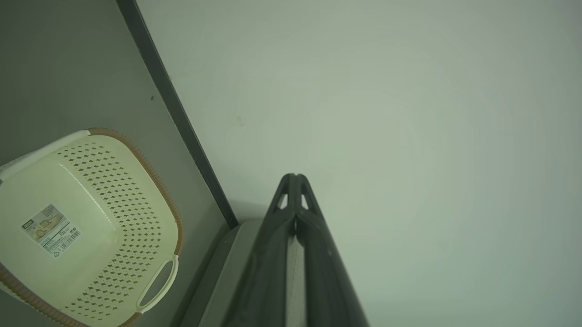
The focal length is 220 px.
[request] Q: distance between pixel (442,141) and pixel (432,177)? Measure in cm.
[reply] 10.7
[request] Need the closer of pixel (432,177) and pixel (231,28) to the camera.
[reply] pixel (231,28)
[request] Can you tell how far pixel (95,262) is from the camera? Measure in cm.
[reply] 42.1
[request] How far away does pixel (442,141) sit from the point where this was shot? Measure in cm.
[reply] 57.5
